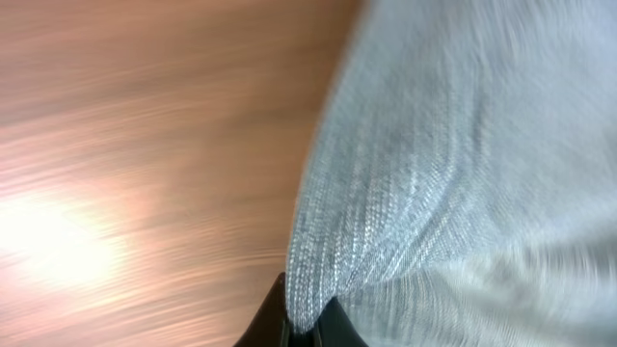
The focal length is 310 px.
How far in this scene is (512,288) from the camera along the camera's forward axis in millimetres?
233

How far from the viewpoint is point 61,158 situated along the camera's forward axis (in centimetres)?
23.5

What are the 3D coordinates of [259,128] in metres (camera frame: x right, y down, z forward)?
(-0.036, -0.034, 0.245)

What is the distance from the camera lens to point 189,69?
246 millimetres

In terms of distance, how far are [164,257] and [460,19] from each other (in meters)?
0.298

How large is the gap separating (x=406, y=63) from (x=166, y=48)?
19.2 centimetres

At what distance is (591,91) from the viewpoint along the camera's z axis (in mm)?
244

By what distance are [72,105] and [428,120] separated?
278mm

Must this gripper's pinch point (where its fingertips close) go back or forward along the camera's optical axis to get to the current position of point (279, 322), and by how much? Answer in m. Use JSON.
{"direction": "back", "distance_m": 0.032}

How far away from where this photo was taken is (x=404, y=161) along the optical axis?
0.244 meters

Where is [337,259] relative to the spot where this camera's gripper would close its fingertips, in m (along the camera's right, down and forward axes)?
(0.024, 0.030, 0.137)

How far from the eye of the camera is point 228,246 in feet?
0.772

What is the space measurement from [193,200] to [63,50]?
0.157 m

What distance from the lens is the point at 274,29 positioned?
0.828ft

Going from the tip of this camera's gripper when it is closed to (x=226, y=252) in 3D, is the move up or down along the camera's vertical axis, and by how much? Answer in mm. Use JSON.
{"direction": "down", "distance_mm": 25}

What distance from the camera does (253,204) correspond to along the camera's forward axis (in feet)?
0.784

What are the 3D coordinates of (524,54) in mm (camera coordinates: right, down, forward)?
(173, -94, 245)

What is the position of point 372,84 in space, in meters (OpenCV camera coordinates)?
(0.054, -0.071, 0.250)

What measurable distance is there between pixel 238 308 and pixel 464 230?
7.07 inches

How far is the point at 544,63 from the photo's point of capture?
0.244m

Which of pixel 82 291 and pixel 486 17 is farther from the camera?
pixel 486 17

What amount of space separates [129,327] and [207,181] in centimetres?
12.0

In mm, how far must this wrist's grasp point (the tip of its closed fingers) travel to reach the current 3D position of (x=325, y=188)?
148
